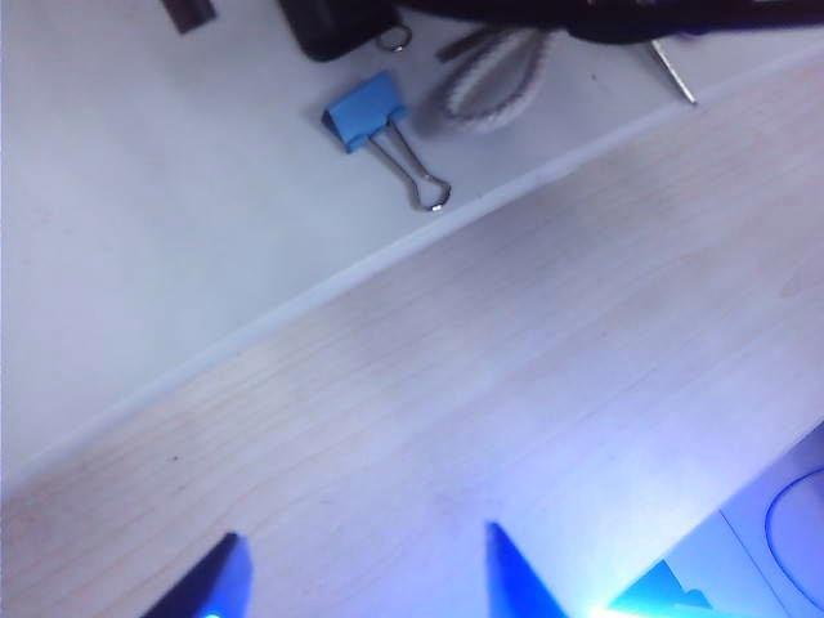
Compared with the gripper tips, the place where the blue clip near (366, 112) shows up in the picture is higher.
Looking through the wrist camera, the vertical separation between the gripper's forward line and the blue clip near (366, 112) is 42mm up.
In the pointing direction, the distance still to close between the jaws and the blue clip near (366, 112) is 137mm.
